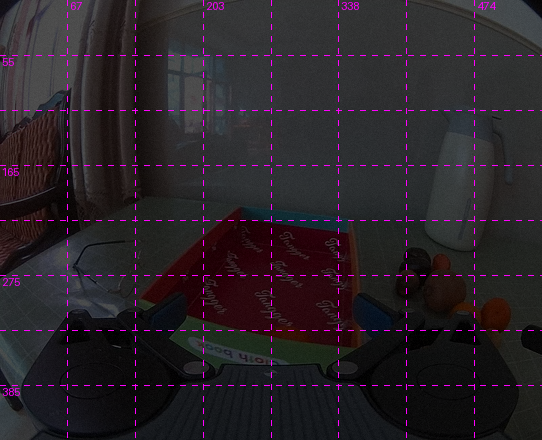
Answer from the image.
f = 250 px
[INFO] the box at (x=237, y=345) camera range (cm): 15.4
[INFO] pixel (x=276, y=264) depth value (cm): 33.1
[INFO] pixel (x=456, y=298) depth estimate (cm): 21.5
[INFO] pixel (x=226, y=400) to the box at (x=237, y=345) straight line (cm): 11.2
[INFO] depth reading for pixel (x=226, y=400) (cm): 4.8
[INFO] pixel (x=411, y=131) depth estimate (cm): 43.6
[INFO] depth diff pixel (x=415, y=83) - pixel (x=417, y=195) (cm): -8.9
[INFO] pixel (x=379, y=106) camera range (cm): 43.8
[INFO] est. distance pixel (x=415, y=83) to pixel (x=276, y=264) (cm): 45.9
